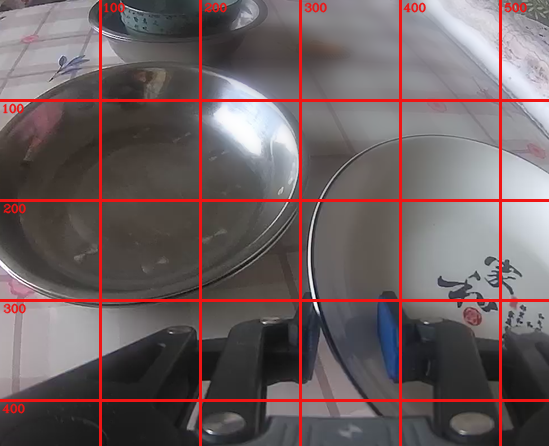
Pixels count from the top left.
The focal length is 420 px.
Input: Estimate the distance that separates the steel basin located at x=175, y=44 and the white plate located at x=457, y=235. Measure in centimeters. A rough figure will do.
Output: About 25 centimeters.
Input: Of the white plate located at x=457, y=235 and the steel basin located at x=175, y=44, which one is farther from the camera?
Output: The steel basin.
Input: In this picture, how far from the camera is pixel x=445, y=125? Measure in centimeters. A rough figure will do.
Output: About 35 centimeters.
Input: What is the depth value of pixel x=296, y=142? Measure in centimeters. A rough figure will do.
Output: About 24 centimeters.
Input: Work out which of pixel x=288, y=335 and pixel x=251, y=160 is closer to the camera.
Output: Pixel x=288, y=335.
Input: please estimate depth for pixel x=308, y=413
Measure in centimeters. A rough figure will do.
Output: About 18 centimeters.
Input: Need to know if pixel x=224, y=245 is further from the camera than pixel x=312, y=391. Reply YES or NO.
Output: YES.
